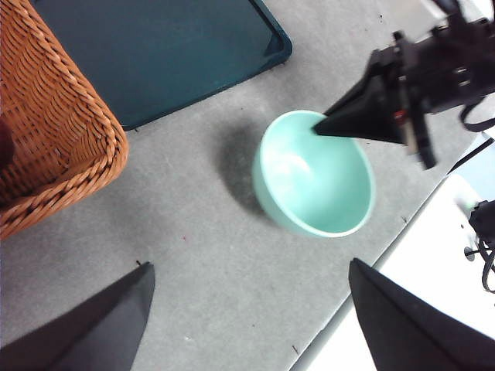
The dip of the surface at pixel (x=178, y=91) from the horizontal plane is 1 degree.
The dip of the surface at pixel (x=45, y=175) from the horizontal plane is 2 degrees.
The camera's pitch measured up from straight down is 33 degrees.
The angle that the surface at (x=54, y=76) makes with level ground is 65 degrees.
